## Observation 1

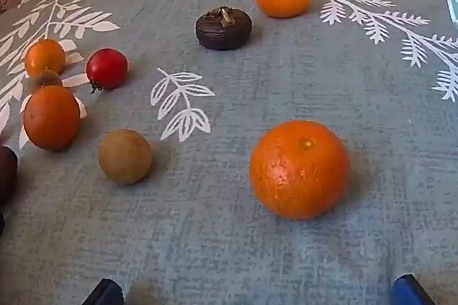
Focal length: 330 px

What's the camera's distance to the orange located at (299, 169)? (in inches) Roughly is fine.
Somewhere near 4 inches.
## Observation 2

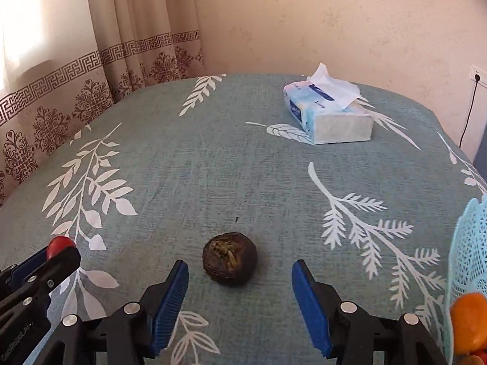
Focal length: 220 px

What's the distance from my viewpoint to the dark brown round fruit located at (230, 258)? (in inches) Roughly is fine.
Roughly 6 inches from the viewpoint.
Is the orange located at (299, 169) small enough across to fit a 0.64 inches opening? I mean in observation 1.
no
